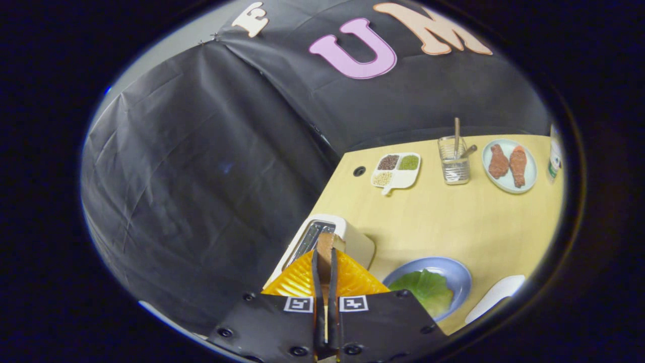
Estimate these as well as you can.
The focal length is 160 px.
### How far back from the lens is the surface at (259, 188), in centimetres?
65.9

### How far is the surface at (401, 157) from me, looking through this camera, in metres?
0.536

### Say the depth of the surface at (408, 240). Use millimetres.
343

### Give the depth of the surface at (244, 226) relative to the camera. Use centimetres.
60.8

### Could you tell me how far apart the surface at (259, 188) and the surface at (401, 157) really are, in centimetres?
57.8

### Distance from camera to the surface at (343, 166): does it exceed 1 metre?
nope

